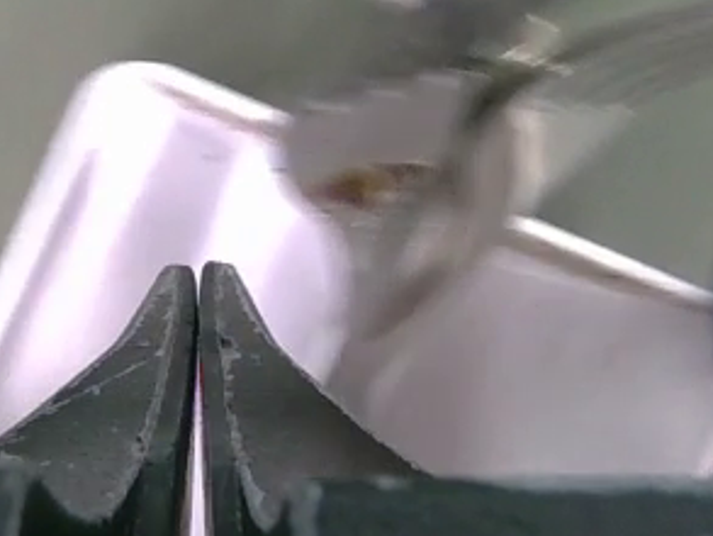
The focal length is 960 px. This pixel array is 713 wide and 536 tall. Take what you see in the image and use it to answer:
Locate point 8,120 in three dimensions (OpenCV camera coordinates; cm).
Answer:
(-8.2, -3.4, 21.4)

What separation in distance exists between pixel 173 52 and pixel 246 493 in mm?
172

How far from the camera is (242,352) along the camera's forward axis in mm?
106

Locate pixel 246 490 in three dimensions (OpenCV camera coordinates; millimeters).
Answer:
(-8, 16, 70)

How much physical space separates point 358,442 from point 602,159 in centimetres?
18.8

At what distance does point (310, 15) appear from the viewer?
0.759 feet

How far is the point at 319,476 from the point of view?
0.251ft

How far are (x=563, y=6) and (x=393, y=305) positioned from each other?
0.13 m

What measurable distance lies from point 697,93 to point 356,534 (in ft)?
0.83

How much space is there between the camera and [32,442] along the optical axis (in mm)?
81

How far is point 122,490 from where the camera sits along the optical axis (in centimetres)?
6.9

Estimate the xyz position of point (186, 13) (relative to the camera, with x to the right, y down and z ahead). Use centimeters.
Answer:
(-4.1, -6.1, 22.3)

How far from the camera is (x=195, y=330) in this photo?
11.5 cm

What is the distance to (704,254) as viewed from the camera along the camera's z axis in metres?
0.27

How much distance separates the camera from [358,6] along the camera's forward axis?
235mm

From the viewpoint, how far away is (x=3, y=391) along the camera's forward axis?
8.72 inches
